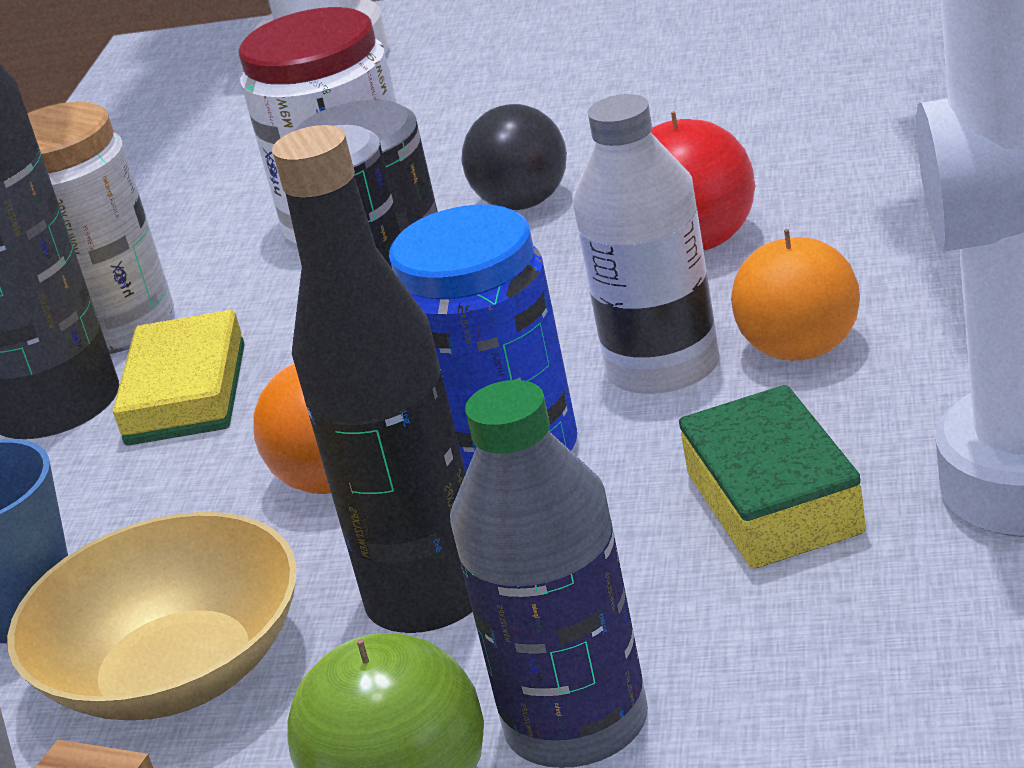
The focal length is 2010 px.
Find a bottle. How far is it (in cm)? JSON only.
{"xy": [643, 254], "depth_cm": 99.0}
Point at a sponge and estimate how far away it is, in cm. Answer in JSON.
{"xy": [180, 378], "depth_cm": 108.9}
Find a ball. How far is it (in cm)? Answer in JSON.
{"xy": [514, 156], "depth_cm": 119.5}
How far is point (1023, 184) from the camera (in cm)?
79.6
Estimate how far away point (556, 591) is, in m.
0.766
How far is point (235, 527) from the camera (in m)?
0.940
